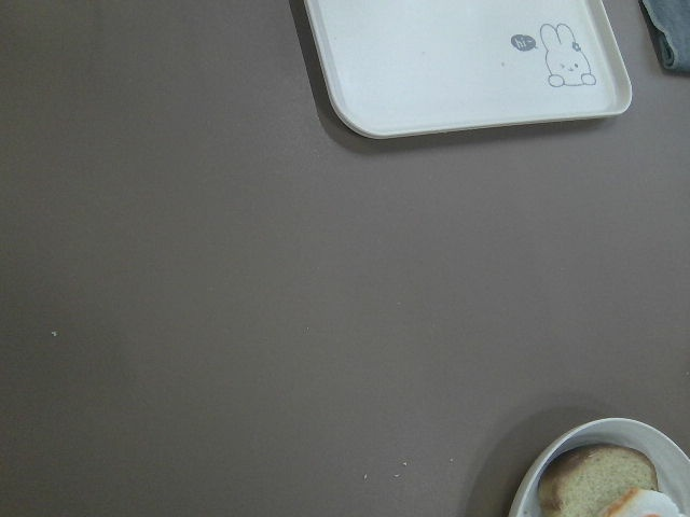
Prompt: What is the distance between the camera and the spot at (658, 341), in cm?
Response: 42.3 centimeters.

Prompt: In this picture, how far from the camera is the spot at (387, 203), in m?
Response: 0.357 meters.

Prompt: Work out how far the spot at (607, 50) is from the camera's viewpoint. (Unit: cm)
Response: 47.4 centimeters.

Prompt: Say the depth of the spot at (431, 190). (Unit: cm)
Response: 37.2 centimeters.

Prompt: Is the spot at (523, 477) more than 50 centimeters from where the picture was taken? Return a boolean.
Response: False

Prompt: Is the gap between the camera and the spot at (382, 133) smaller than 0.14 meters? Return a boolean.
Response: False

